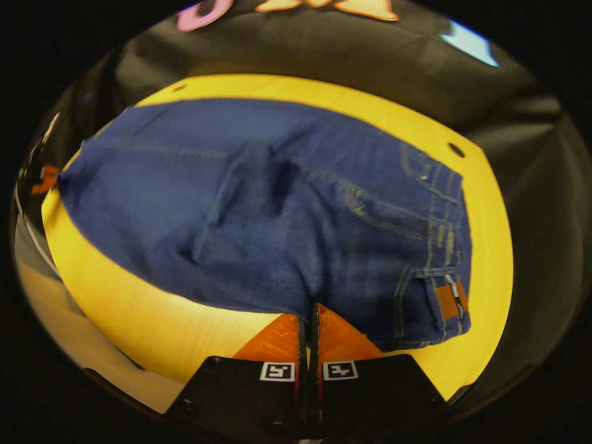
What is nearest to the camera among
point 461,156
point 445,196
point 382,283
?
point 382,283

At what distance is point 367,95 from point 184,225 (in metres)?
0.574

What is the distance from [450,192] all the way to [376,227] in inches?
7.13

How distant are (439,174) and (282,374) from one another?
380mm

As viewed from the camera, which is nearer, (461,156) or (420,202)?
(420,202)

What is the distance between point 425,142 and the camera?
1.156ft

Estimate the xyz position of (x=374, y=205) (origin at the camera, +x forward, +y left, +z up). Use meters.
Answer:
(0.239, -0.097, 0.026)

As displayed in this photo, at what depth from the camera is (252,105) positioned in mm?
328

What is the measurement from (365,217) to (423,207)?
0.323 ft

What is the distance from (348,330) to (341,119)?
36.0 cm

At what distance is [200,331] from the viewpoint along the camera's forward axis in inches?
6.08

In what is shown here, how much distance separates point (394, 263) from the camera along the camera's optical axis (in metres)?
0.197

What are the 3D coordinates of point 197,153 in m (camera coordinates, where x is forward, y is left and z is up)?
(0.264, 0.147, 0.119)

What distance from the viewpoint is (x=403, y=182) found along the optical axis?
0.862 ft

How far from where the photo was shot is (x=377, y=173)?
0.264 metres

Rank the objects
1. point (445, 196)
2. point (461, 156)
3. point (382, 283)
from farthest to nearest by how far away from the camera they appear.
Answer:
point (461, 156) → point (445, 196) → point (382, 283)

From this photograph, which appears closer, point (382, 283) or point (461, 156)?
point (382, 283)

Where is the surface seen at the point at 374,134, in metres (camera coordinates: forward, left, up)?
(0.309, -0.135, 0.179)

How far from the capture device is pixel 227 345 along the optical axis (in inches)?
5.90

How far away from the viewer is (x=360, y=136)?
0.985ft

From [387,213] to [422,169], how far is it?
0.139m

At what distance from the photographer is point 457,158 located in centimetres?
34.4
